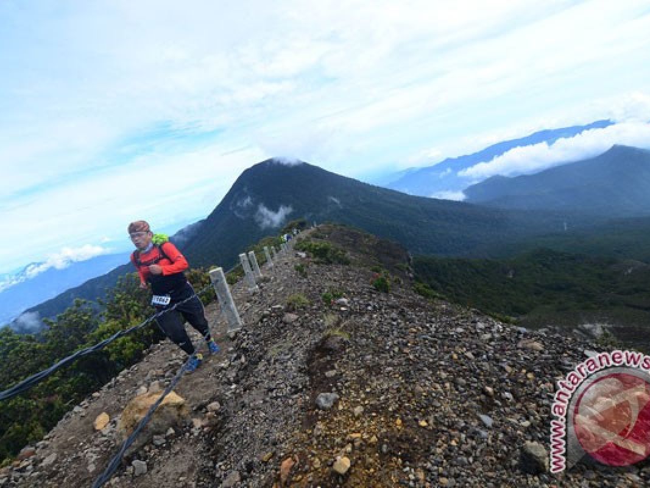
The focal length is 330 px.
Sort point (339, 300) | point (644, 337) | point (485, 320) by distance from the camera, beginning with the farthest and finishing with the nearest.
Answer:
point (644, 337) > point (339, 300) > point (485, 320)

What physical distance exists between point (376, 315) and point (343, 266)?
25.2 ft

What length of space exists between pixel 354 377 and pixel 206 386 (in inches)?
126

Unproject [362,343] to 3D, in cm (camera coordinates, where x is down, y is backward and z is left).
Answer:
(203, -666, -76)

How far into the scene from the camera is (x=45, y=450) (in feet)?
19.9

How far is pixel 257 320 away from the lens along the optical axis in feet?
29.7

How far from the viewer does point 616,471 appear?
367 cm

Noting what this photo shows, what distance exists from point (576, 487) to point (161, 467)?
5.40 m

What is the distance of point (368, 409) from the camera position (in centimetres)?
472

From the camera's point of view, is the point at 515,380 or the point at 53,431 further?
the point at 53,431

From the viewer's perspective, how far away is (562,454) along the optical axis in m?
3.93

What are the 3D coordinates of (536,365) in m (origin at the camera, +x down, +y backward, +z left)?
(2.10, -5.59, -3.63)

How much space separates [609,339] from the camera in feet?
34.0

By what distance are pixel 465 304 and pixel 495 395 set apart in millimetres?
70412

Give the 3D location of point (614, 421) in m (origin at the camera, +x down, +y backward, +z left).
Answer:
(2.18, -3.99, -3.55)

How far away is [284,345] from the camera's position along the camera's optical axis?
23.9ft

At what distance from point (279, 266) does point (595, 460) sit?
1323cm

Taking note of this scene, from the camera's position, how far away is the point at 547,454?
156 inches

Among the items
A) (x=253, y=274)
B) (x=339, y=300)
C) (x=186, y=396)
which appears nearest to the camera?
(x=186, y=396)

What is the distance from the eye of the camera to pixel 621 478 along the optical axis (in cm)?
359

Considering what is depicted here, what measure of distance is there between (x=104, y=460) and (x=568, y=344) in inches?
335

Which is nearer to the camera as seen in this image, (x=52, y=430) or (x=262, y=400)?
(x=262, y=400)
